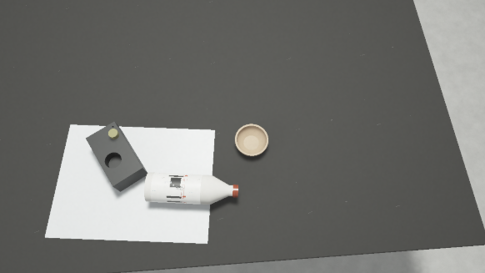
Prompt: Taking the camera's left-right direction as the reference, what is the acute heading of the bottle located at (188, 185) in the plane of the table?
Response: 2 deg.

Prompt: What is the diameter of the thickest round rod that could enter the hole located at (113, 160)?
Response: 4.0 centimetres.

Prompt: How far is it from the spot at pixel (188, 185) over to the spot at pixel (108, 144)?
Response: 22.6 centimetres.

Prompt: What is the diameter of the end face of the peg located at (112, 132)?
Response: 2.2 centimetres.

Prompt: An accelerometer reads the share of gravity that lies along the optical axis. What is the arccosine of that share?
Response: 20 deg.

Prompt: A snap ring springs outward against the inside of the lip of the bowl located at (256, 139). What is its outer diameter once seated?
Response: 7.8 centimetres.

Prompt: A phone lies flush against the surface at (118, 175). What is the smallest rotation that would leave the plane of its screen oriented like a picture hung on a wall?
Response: 89 deg.

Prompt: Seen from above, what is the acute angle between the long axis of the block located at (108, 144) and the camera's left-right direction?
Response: 55 deg.

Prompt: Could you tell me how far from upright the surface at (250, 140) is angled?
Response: 89 deg.

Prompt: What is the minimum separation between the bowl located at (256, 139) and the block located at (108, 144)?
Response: 23.3 centimetres.

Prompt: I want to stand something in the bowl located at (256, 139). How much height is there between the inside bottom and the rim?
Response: 2.5 centimetres.

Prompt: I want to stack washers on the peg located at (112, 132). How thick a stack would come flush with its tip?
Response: 1.5 centimetres.

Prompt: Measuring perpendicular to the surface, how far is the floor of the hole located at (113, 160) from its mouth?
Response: 3.0 centimetres.

